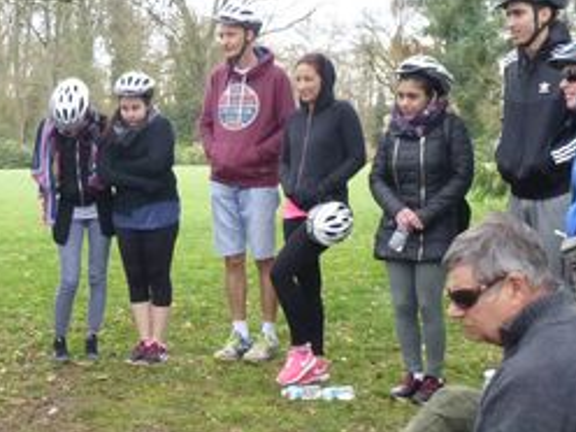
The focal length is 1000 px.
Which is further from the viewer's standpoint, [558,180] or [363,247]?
[363,247]

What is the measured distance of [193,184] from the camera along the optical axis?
94.7 ft

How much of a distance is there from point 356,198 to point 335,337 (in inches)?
610

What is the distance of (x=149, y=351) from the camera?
685cm

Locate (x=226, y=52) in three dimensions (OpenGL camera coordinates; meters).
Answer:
(-0.41, 1.07, -6.62)

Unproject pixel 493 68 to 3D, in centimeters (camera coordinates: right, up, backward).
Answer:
(216, 156, -1110)

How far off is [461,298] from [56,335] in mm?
4603

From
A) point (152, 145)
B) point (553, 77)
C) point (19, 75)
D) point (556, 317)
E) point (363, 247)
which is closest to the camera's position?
point (556, 317)

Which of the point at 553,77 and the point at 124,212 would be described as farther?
the point at 124,212

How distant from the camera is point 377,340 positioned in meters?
7.75

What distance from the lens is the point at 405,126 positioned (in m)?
5.81

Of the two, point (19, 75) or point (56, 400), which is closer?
point (56, 400)

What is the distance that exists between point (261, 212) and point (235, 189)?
0.77 ft

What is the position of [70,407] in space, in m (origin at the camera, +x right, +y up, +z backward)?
(-1.30, -1.15, -5.86)

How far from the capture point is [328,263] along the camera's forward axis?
11.8m

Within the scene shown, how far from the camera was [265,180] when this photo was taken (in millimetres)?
6633

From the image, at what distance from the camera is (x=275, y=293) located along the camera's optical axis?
6.65 m

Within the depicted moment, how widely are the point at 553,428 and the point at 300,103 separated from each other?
404cm

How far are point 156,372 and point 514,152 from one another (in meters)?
2.77

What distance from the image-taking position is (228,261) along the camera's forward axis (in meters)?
6.95

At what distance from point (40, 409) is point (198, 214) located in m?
13.3

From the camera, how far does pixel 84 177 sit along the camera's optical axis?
6.55 meters

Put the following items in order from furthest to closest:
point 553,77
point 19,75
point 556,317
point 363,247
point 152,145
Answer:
point 19,75
point 363,247
point 152,145
point 553,77
point 556,317
